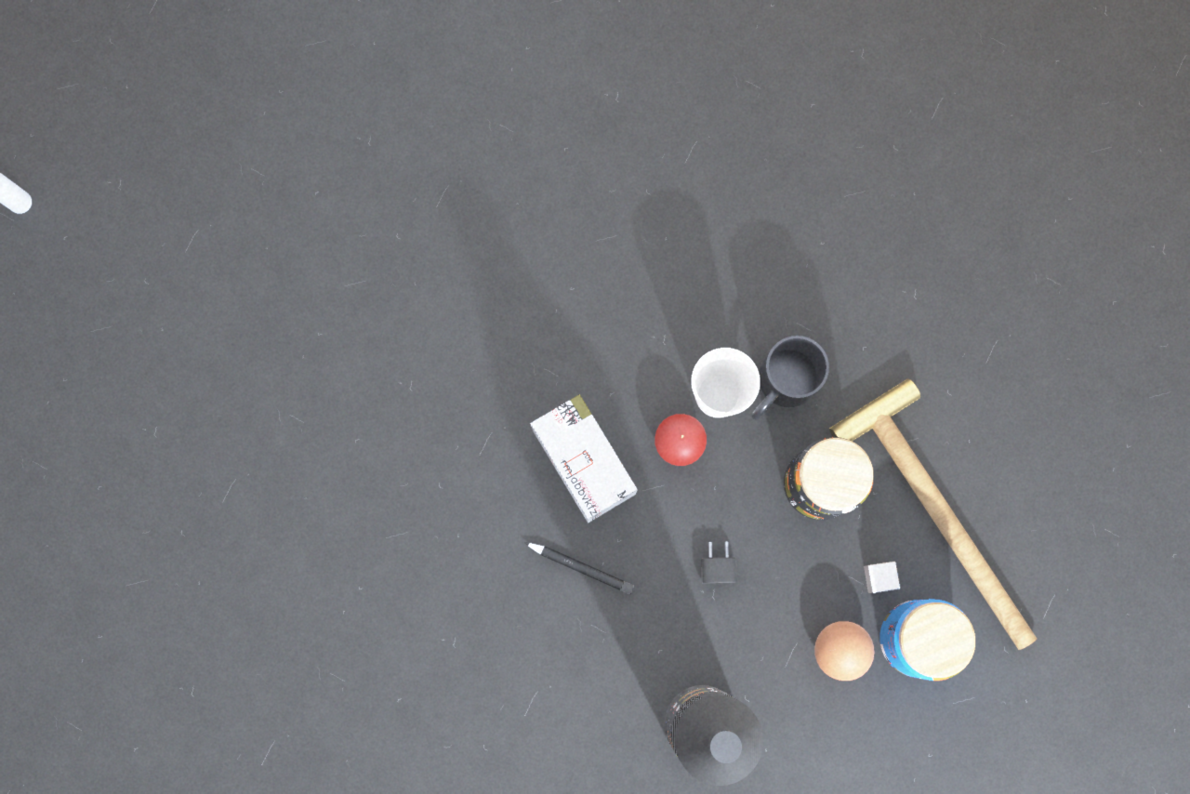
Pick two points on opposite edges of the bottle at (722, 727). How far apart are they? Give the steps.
True size: about 8.5 cm
Edges: (678, 757), (750, 709)
Size in the image = sqrt((750 - 678)^2 + (757 - 709)^2) = 87 px
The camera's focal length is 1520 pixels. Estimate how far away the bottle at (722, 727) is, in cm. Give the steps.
Distance from the camera = focal length * true size / size in the image = 1520 * 8.5 / 87 = 148.5 cm
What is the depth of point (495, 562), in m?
1.770
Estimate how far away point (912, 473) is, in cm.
176.2
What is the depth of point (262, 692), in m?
1.749
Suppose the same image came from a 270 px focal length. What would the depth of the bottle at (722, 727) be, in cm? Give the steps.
Distance from the camera = focal length * true size / size in the image = 270 * 8.5 / 87 = 26.4 cm
